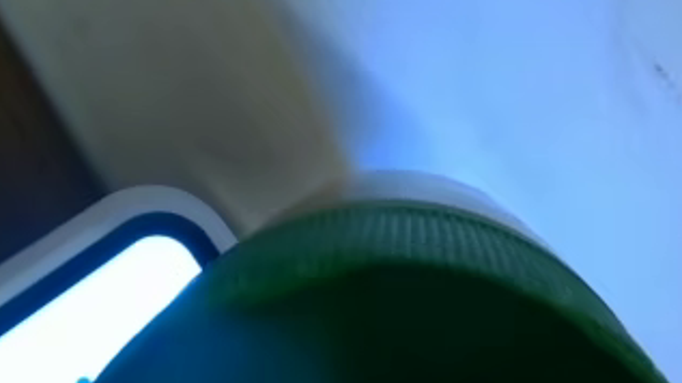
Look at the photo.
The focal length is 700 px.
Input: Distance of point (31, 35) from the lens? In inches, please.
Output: Looks like 10.4 inches.
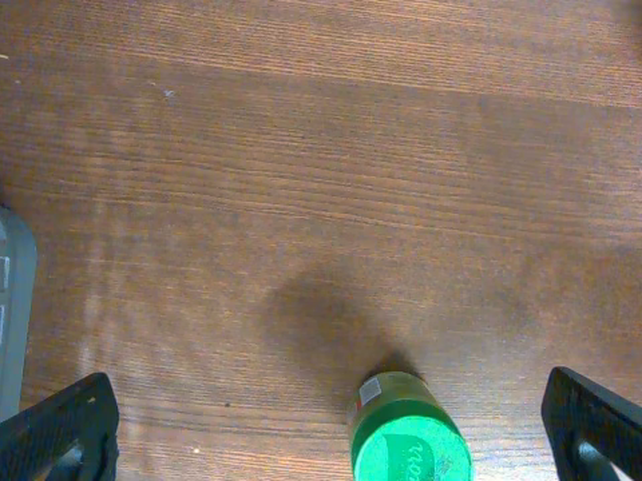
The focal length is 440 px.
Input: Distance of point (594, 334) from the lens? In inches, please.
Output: Looks like 12.4 inches.
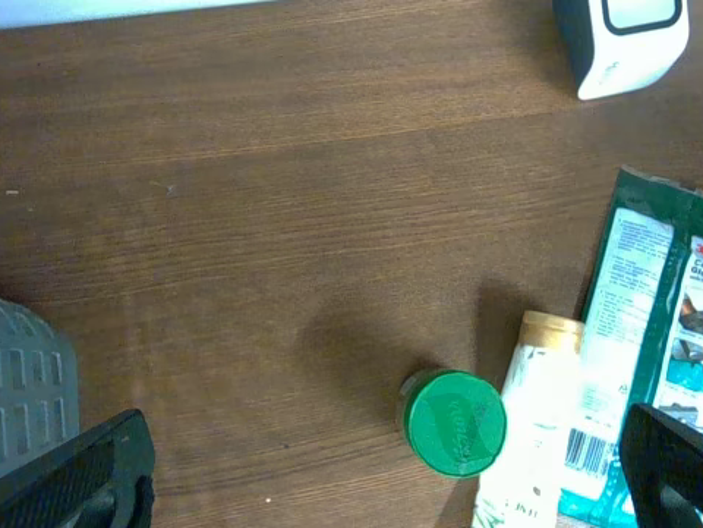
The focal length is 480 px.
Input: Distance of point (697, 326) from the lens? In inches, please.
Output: Looks like 15.0 inches.
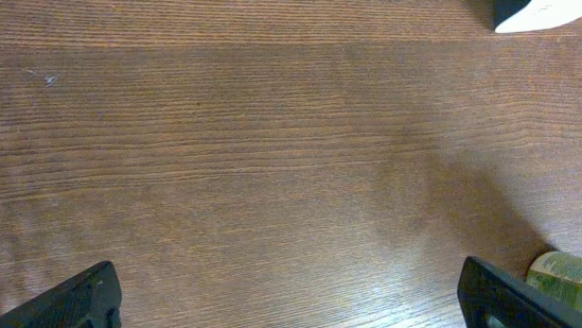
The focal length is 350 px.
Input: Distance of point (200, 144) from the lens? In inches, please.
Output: Looks like 10.7 inches.
